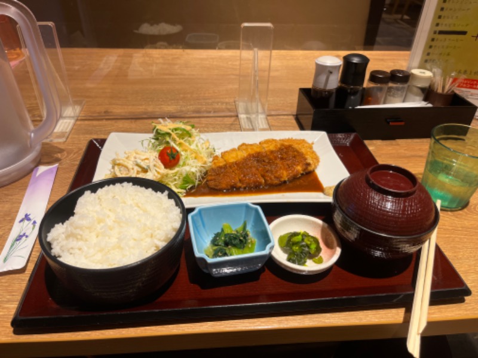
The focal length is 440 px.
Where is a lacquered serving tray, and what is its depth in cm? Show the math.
Location: (244, 287)
Endpoints: (22, 298), (445, 259)
Apparent size = √((445 − 22)² + (298 − 259)²) = 425 px
Actual size ≈ 40.9 cm
Depth = focal length × actual size ÷ apparent size = 440 × 40.9 ÷ 425 = 42.3 cm
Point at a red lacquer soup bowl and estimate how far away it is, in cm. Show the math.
Location: (383, 212)
Endpoints: (333, 195), (435, 227)
Apparent size = √((435 − 333)² + (227 − 195)²) = 107 px
Actual size ≈ 10.1 cm
Depth = focal length × actual size ÷ apparent size = 440 × 10.1 ÷ 107 = 41.5 cm
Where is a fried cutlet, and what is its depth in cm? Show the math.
Location: (262, 164)
Endpoints: (207, 175), (316, 154)
Apparent size = √((316 − 207)² + (175 − 154)²) = 111 px
Actual size ≈ 14.6 cm
Depth = focal length × actual size ÷ apparent size = 440 × 14.6 ÷ 111 = 57.9 cm
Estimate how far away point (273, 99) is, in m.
0.773
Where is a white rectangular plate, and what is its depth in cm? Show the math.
Location: (229, 141)
Endpoints: (100, 154), (348, 172)
Apparent size = √((348 − 100)² + (172 − 154)²) = 249 px
Actual size ≈ 33.7 cm
Depth = focal length × actual size ÷ apparent size = 440 × 33.7 ÷ 249 = 59.6 cm
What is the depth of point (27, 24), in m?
0.499
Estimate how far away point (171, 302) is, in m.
0.415
